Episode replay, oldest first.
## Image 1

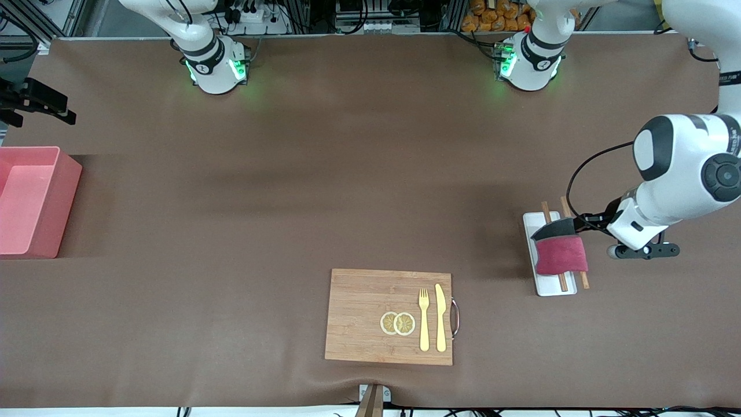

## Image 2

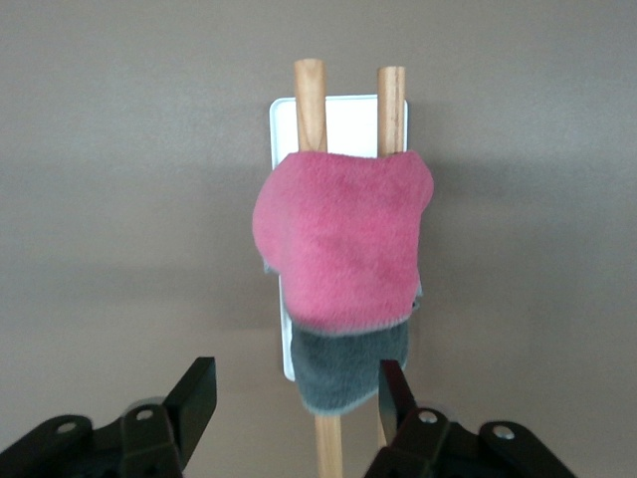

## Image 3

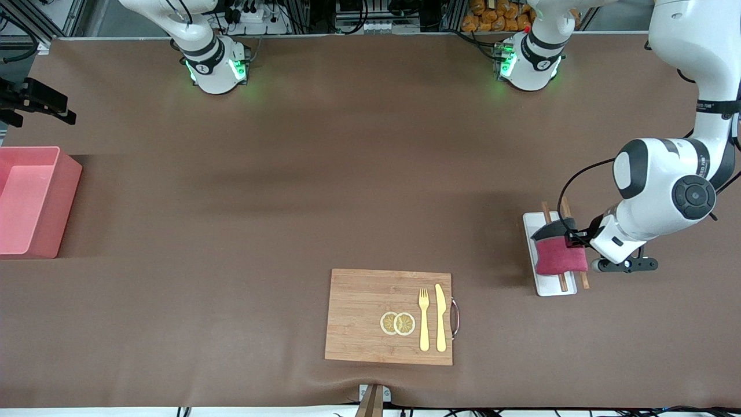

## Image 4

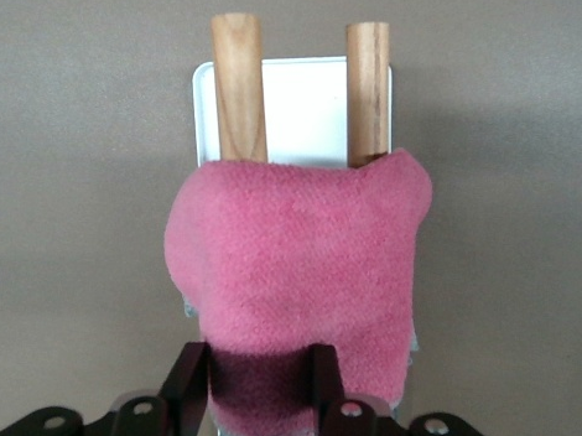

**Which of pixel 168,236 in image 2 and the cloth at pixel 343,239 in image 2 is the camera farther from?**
pixel 168,236 in image 2

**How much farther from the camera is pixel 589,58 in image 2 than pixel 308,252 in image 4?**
15.1 centimetres

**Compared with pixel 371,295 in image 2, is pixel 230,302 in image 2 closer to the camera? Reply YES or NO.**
NO

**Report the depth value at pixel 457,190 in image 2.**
31.7 centimetres

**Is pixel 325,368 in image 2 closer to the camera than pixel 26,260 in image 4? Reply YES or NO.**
YES

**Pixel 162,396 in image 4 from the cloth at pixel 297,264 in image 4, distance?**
5.2 centimetres

